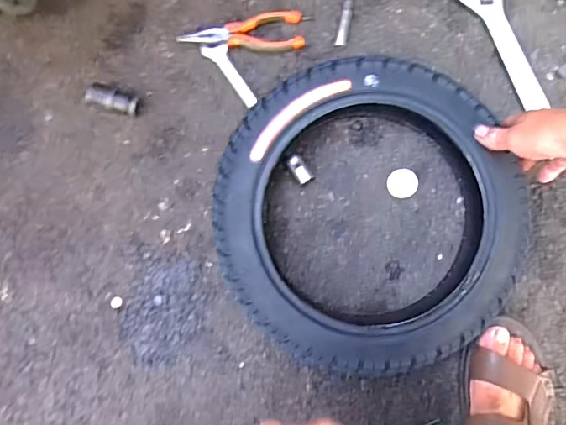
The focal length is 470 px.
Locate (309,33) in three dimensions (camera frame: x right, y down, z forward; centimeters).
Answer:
(3.4, -23.1, 61.0)

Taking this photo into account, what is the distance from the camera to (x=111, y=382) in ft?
1.95

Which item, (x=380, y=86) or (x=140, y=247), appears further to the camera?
(x=140, y=247)

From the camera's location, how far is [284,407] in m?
0.59

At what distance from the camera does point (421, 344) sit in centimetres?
52.6

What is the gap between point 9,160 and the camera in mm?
606

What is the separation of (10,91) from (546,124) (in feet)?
2.05

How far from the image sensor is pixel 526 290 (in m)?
0.59

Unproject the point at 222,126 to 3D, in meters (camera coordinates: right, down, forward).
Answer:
(-0.077, -0.110, 0.605)

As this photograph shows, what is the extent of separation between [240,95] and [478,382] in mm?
447

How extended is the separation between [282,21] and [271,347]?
1.360ft

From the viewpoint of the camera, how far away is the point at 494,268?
52.8 cm

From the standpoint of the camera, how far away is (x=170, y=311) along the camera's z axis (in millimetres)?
599

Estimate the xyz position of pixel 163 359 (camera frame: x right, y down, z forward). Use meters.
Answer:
(-0.150, 0.185, 0.597)

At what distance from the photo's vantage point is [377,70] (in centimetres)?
53.4

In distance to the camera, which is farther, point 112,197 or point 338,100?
point 112,197

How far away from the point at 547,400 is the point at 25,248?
65.4cm

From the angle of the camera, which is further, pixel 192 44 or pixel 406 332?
pixel 192 44

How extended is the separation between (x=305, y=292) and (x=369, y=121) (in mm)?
233

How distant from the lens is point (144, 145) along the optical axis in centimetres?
60.9

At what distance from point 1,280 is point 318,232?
404 millimetres
